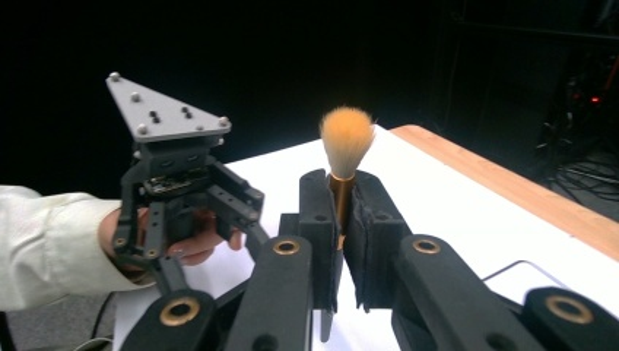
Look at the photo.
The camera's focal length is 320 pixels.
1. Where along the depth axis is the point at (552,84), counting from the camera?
130.6 cm
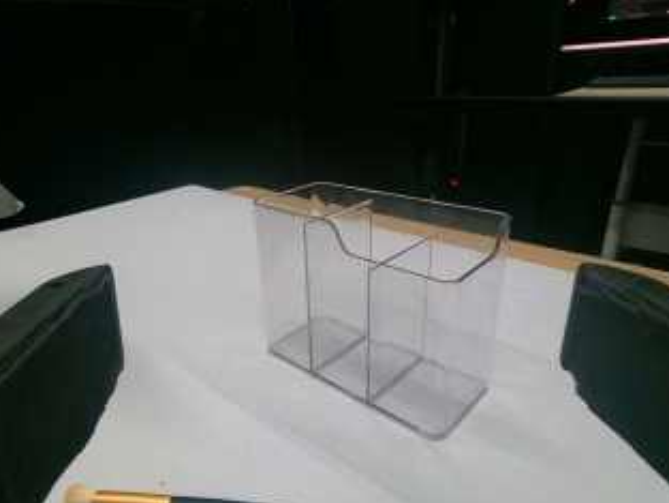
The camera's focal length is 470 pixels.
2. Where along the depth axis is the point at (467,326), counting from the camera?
21.7 cm
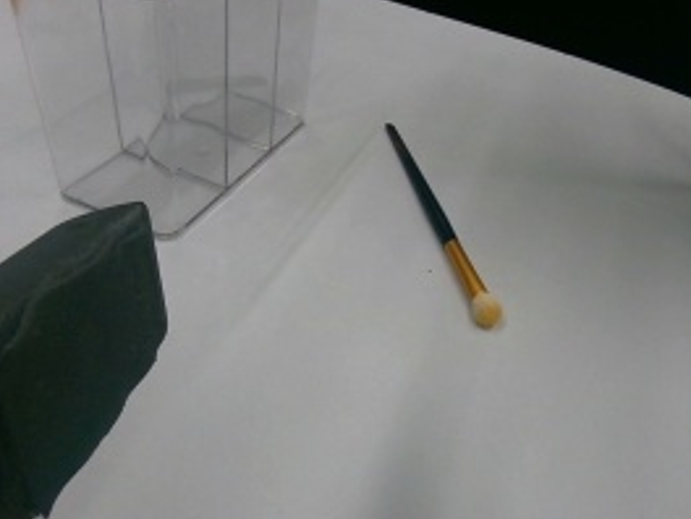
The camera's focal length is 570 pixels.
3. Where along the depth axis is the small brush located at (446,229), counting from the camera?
26.8 cm
